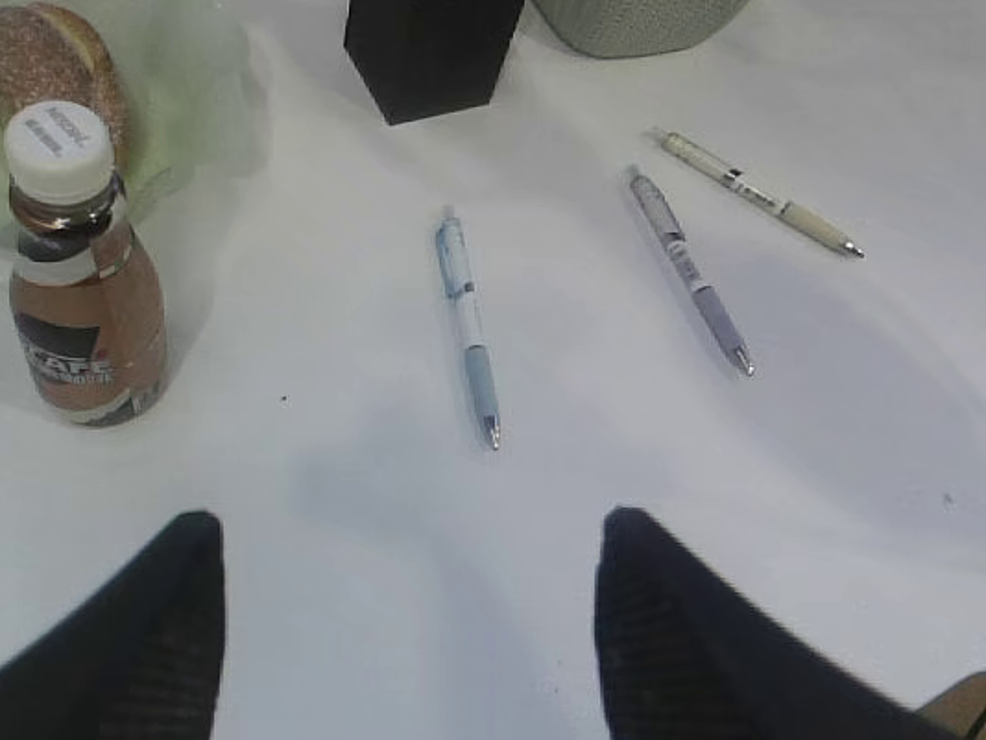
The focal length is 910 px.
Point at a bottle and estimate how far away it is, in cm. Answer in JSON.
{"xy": [85, 290], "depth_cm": 33.2}
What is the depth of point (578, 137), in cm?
57.0
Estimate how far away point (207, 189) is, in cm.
49.6
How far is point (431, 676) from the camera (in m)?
0.384
